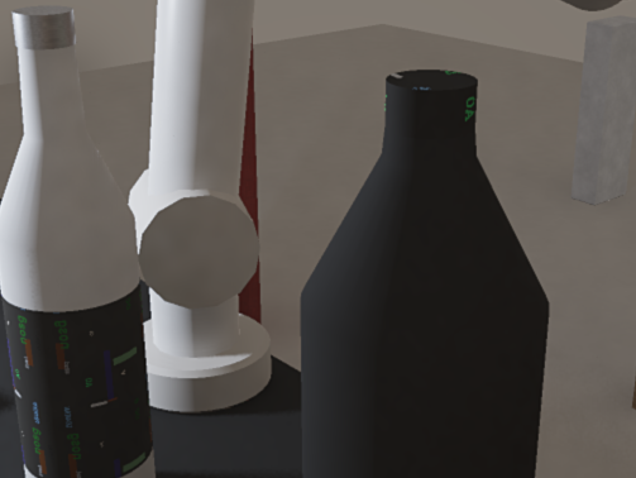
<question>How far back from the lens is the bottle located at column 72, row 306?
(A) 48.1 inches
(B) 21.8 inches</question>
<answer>(B)</answer>
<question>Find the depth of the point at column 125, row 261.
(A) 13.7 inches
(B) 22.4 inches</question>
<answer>(B)</answer>
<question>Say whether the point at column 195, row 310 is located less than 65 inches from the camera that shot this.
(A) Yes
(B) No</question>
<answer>(A)</answer>
